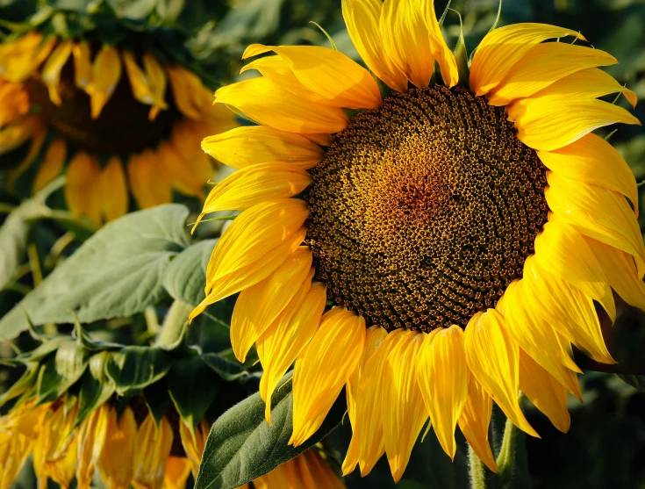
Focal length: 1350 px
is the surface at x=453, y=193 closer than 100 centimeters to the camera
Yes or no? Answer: yes
